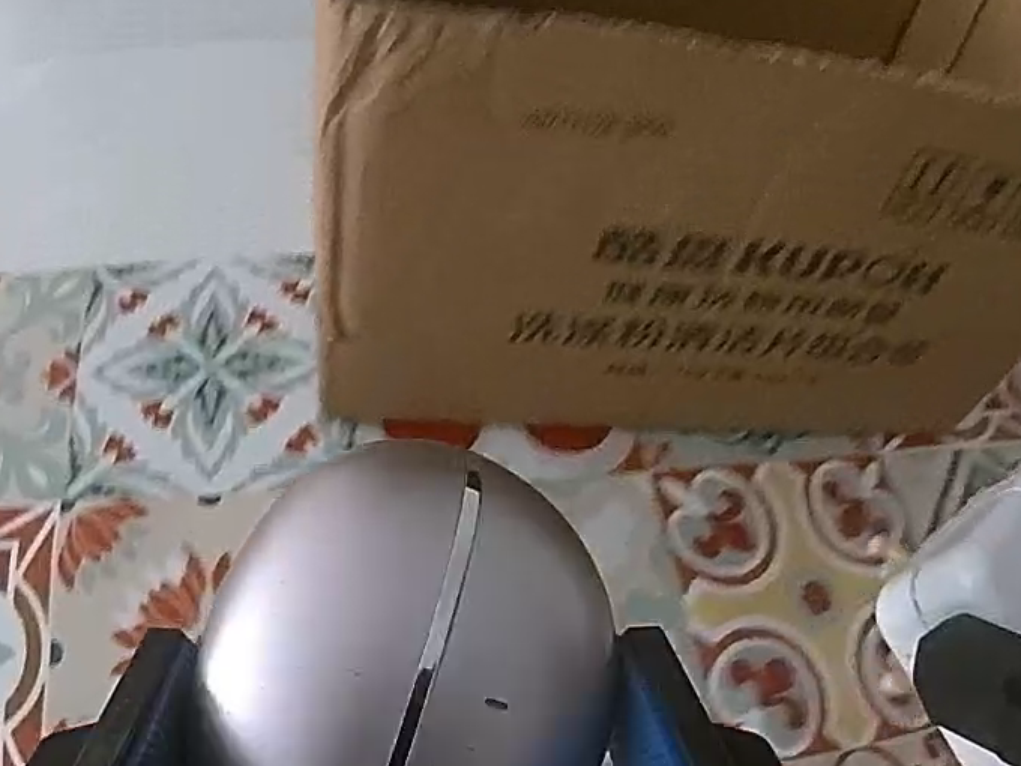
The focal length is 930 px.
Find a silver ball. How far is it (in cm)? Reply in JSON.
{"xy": [398, 687], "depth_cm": 9.4}
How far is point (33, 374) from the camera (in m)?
0.293
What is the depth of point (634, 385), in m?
0.269
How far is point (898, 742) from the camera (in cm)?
23.6
